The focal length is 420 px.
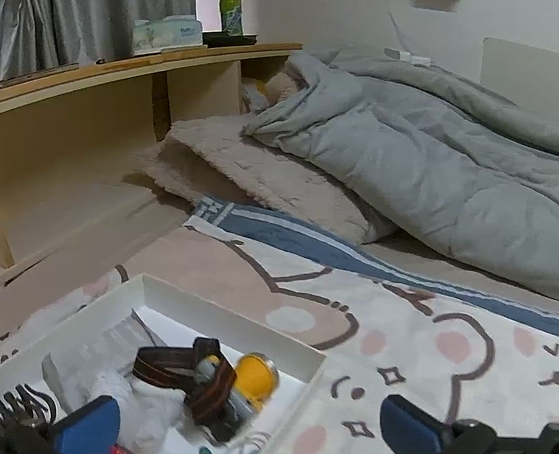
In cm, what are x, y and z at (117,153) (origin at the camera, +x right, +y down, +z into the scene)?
(-43.1, -21.0, 107.3)

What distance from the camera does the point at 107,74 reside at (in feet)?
2.294

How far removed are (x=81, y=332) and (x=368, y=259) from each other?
44.9 centimetres

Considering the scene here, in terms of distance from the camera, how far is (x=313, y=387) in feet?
1.342

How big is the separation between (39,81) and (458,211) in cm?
72.7

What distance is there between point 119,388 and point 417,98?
0.800m

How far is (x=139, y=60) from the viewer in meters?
0.758

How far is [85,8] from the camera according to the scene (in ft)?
2.991

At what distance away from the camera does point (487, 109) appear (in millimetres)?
856

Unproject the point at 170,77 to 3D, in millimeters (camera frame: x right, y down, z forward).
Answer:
(-308, -446, 1150)

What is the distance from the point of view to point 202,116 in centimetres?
115.6

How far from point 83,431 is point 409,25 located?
50.74 inches

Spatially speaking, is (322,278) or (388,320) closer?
(388,320)

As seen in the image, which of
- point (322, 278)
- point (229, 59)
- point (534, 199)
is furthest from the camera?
point (229, 59)

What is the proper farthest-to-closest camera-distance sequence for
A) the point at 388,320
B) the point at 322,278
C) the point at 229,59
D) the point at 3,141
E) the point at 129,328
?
the point at 229,59, the point at 3,141, the point at 322,278, the point at 388,320, the point at 129,328

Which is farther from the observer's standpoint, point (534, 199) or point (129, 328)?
point (534, 199)

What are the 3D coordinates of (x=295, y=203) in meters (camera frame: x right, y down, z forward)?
(0.027, -0.041, 0.718)

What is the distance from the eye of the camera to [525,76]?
97.9cm

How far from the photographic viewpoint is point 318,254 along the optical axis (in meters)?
0.667

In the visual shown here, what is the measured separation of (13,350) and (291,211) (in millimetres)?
481

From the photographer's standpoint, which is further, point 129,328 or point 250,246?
point 250,246

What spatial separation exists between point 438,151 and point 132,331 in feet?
2.027

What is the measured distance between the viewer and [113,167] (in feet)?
3.444
